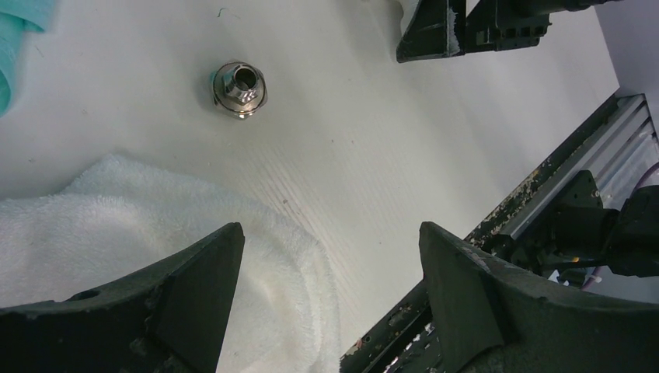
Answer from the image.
### Compute the distance along the gripper's forward axis from the finger tips to the silver fitting. (Unit: centimetres) Roughly is fine. Return JSON.
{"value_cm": 11}

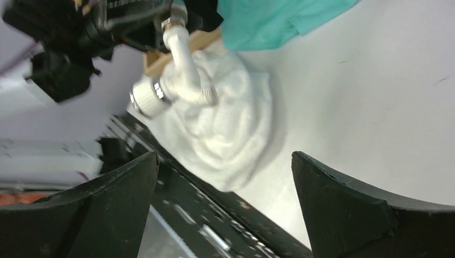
### Compute the distance along the gripper's forward axis from the finger tips to the white towel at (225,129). (Unit: centimetres) Roughly is fine. Return JSON.
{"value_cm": 19}

